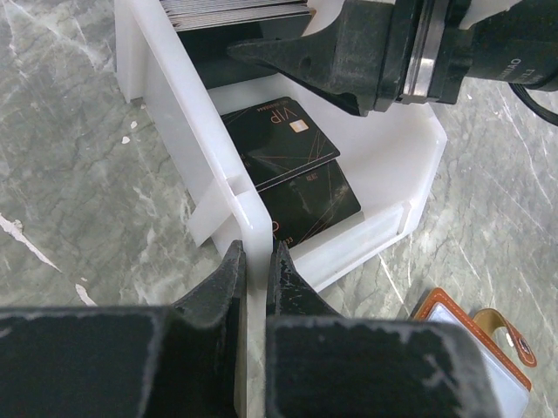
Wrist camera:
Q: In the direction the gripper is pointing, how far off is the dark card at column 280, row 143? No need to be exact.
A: 3 inches
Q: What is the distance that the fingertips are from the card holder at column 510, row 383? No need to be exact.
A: 5 inches
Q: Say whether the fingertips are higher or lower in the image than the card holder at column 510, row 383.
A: higher
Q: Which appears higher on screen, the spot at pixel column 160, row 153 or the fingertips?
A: the spot at pixel column 160, row 153
